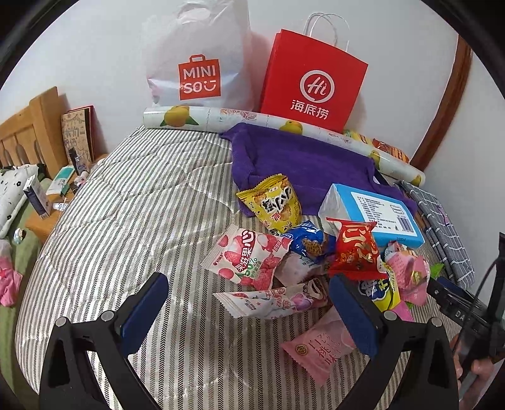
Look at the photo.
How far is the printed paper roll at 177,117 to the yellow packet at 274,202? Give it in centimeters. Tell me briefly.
They're about 29.8 cm apart.
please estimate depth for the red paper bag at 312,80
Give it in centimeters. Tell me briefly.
Roughly 34.0 cm from the viewpoint.
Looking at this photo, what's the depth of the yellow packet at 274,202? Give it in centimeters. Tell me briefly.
I'd say 20.2 cm.
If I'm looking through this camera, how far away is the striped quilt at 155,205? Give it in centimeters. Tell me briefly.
It's roughly 22.3 cm from the lens.
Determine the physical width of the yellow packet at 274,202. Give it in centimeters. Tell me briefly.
That'd be about 5.2 cm.
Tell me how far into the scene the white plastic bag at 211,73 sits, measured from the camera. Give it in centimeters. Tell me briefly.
That's 31.1 cm.
